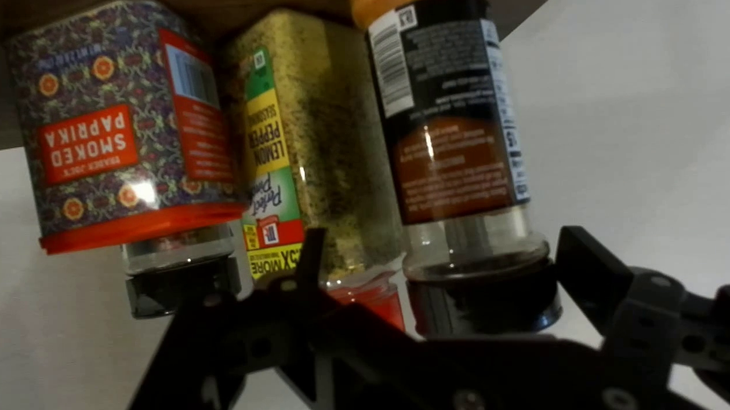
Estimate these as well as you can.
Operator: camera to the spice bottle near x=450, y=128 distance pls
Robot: Somewhere near 14.2cm.
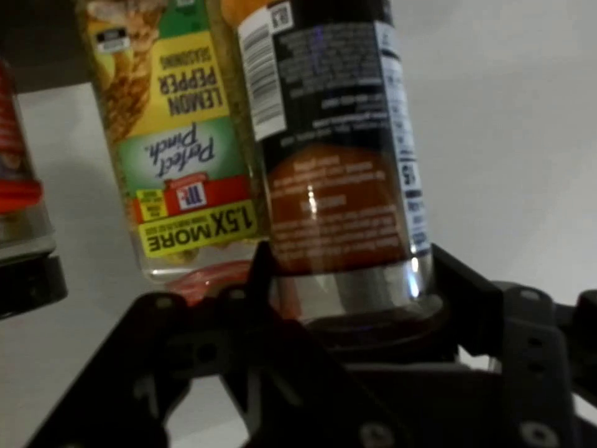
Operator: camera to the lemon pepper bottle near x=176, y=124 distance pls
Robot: Somewhere near 16.5cm.
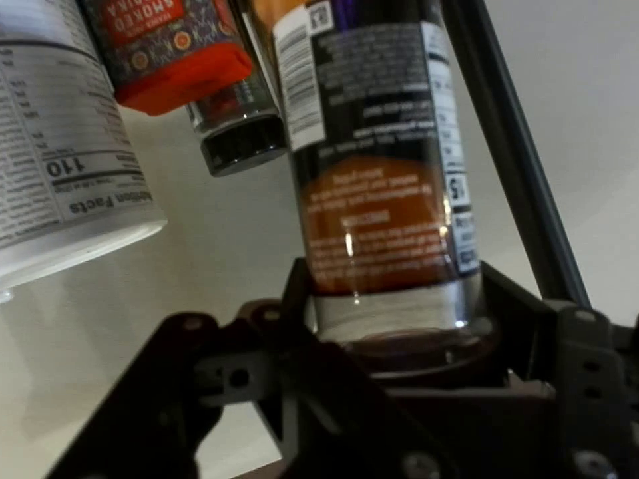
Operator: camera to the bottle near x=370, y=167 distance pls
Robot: Somewhere near 12.0cm.
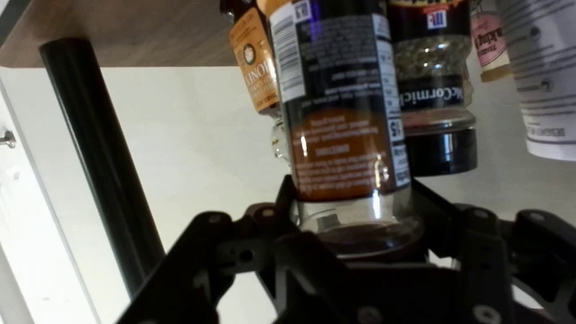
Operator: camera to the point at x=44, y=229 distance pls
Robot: Somewhere near 126.1cm.
